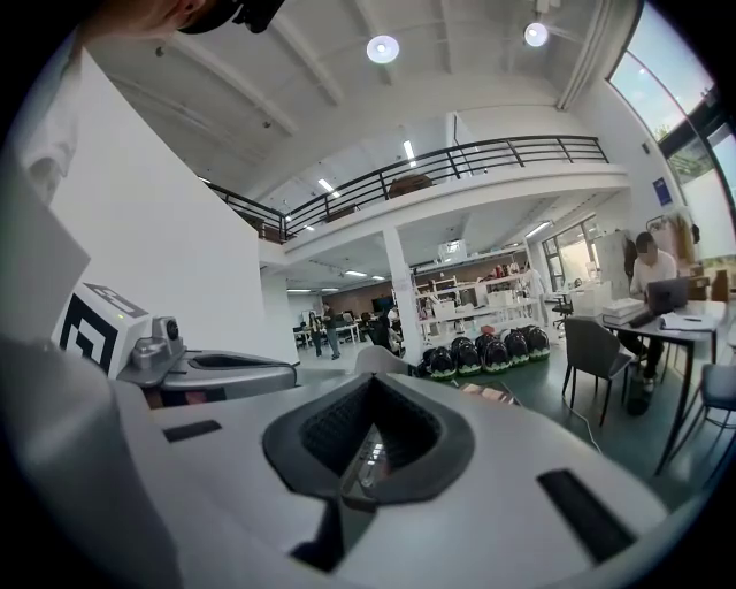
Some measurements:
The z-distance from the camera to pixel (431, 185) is 3094 millimeters.
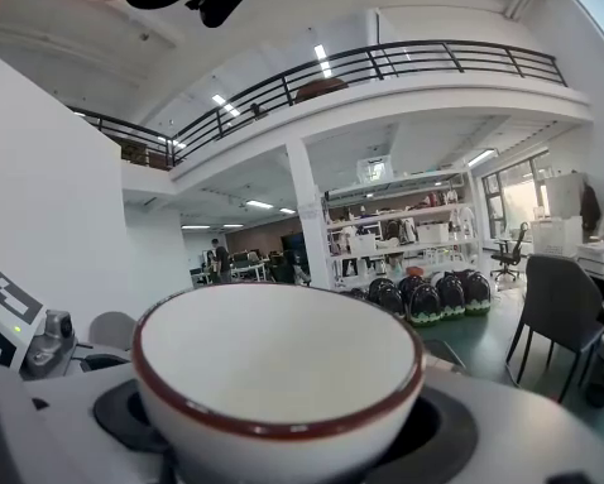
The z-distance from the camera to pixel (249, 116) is 3048 millimeters.
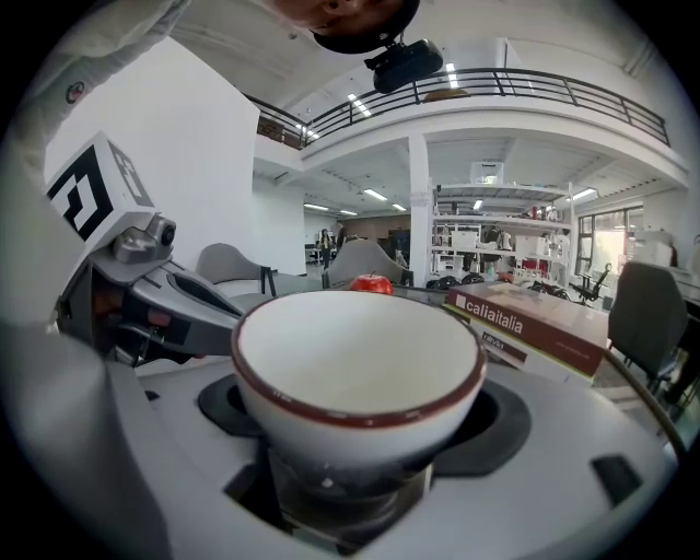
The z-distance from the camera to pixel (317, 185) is 4813 millimeters.
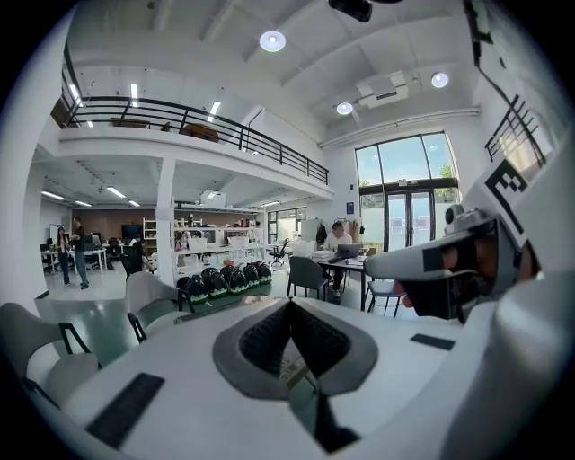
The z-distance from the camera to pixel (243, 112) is 4114 millimeters.
